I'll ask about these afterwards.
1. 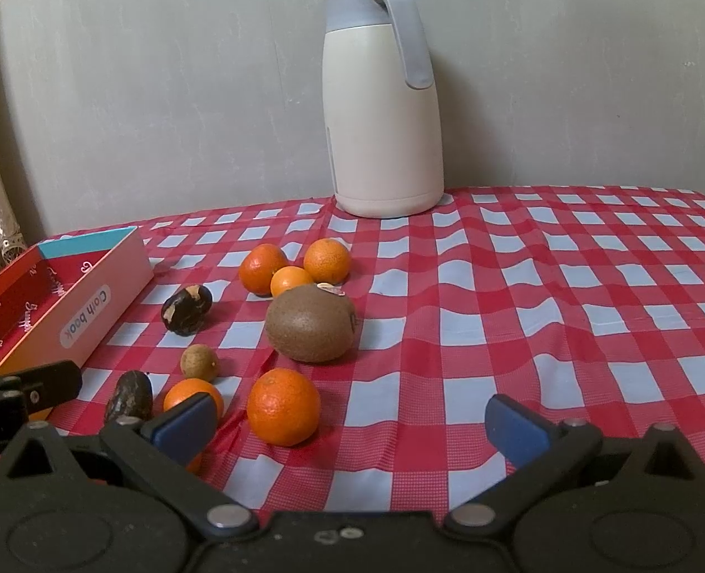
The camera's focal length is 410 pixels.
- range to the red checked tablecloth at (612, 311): 25.9 centimetres.
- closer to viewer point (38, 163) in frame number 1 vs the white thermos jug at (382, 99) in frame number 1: The white thermos jug at (382, 99) in frame number 1.
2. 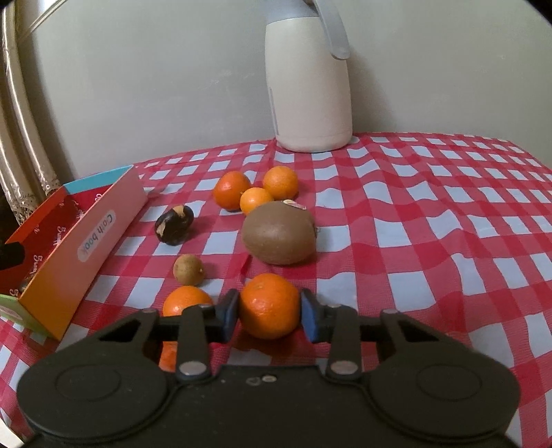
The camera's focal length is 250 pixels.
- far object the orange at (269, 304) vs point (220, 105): Point (220, 105).
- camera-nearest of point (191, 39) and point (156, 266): Point (156, 266).
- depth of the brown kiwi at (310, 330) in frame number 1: 24.0 centimetres.
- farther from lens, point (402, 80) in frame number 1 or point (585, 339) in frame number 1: Point (402, 80) in frame number 1.
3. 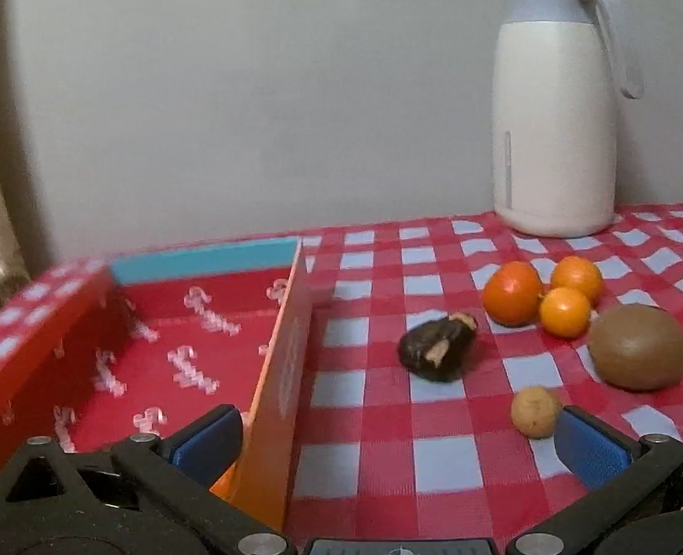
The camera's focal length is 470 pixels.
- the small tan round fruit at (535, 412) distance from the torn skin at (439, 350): 6.7 centimetres.
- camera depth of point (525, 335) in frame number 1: 24.9 centimetres.
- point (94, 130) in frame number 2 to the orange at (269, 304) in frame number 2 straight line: 67.2 centimetres.
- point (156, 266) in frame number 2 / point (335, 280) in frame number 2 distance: 15.9 centimetres.
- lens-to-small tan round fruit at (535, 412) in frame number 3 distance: 19.5 centimetres.
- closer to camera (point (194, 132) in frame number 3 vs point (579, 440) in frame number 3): Point (579, 440) in frame number 3.
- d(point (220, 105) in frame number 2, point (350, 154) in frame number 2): 28.8 centimetres.
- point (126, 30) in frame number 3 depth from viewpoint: 50.5 centimetres.
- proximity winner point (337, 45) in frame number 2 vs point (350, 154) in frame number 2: Point (337, 45) in frame number 2.
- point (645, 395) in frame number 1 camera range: 18.8 centimetres.
